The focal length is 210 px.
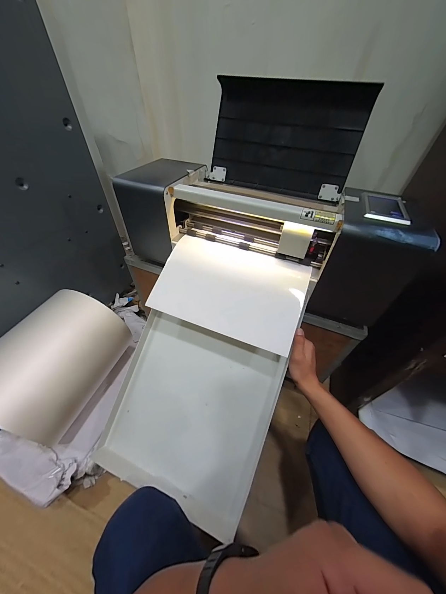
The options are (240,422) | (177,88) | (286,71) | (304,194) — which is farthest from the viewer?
(177,88)

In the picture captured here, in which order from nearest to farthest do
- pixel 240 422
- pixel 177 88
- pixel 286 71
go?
1. pixel 240 422
2. pixel 286 71
3. pixel 177 88

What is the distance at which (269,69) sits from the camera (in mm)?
700

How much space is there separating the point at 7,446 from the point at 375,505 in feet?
2.835

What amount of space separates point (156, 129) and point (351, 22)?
692 millimetres

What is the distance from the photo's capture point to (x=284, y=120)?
1.731ft

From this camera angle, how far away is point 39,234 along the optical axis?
0.642 m

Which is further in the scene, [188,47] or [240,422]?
[188,47]

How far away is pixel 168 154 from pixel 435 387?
1321 mm

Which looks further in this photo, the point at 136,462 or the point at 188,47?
the point at 188,47

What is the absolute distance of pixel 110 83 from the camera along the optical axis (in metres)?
0.805

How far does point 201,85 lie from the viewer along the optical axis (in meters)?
0.800

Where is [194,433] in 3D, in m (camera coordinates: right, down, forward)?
(-0.066, 0.316, 0.490)

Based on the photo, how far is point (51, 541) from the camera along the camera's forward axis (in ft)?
1.740

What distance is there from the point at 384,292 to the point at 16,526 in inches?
41.56

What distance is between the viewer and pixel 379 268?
1.357 ft

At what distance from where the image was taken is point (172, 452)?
48.8cm

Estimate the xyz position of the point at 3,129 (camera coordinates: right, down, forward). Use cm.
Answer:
(-53.4, -40.7, 51.6)

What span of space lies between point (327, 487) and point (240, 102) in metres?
0.860

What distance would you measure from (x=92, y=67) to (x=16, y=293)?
34.24 inches

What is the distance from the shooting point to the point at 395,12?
0.530 m

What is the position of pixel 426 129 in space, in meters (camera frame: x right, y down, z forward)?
(0.608, -0.502, 0.635)
